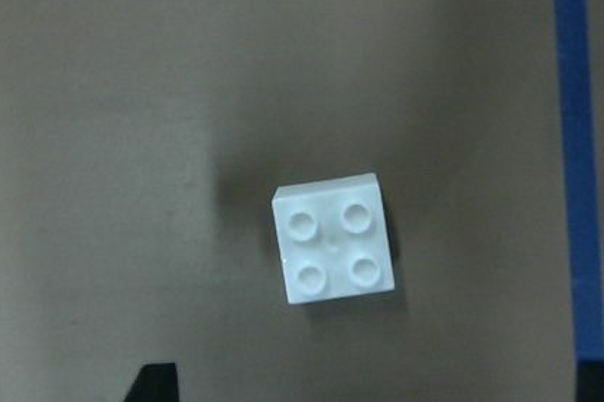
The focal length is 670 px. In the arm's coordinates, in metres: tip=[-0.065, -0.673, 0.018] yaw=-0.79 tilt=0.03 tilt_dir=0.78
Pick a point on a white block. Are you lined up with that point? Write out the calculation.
White block: at (330, 221)
Going straight down, the gripper lands at: (371, 313)
Gap right in the picture ≈ -0.011 m
Gap up in the picture ≈ 0.030 m
Picture right, in the arm's axes = (cos(yaw), sin(yaw)) = (cos(-0.79), sin(-0.79)) = (0.704, -0.710)
Picture up, in the arm's axes = (-sin(yaw), cos(yaw)) = (0.710, 0.704)
Move = gap right × picture right + gap up × picture up = -0.011 × (0.704, -0.710) + 0.030 × (0.710, 0.704) = (0.014, 0.029) m
Target = tip + move = (-0.065, -0.673) + (0.014, 0.029) = (-0.051, -0.644) m
Length of the move = √(0.014² + 0.029²) = 0.032 m
Lined up (within 0.02 m)? 0.032 ≥ 0.02, so no
